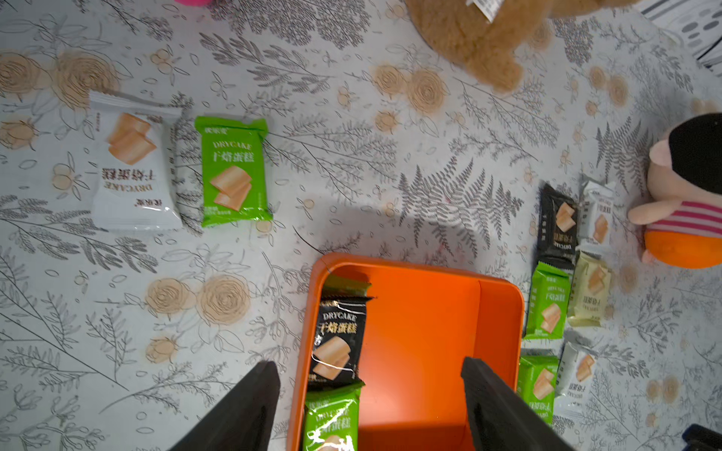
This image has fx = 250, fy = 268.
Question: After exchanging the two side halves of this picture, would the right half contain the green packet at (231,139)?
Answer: yes

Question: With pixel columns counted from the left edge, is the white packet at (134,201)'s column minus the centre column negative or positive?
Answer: negative

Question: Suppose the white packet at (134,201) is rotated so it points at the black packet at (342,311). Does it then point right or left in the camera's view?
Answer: right

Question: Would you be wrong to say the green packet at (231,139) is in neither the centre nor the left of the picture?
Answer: yes

